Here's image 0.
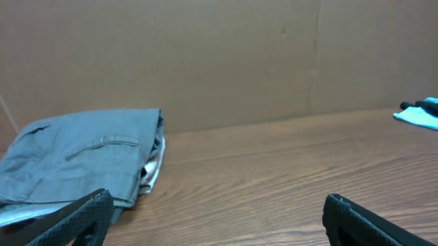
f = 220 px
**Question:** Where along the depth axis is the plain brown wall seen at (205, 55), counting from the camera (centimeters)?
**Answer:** 56.4 centimetres

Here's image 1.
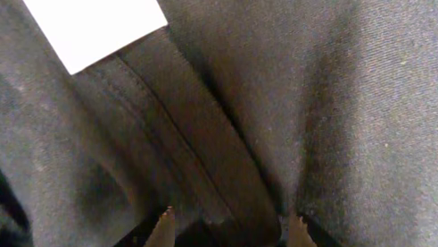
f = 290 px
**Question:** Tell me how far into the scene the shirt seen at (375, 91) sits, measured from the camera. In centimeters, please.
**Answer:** 9.1 centimetres

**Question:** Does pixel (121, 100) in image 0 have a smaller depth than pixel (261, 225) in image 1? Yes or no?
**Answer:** no

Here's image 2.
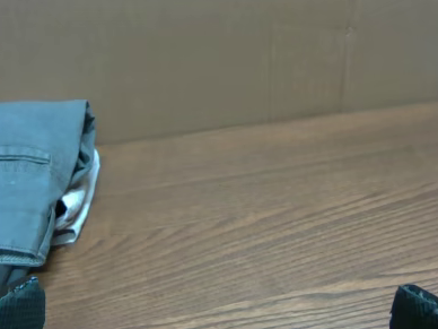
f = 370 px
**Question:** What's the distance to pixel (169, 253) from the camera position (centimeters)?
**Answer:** 36.6 centimetres

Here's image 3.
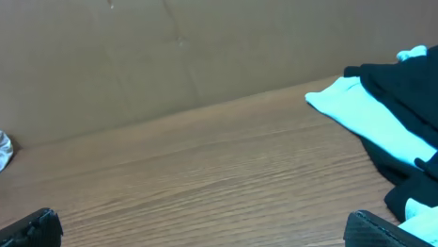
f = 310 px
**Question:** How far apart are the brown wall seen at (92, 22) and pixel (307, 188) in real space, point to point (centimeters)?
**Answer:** 48.9 centimetres

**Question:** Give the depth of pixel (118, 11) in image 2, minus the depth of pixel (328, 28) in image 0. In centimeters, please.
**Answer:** -7.8 centimetres

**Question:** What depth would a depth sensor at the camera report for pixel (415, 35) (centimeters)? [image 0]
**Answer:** 65.5 centimetres

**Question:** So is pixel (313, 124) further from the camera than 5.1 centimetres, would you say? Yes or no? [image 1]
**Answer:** yes

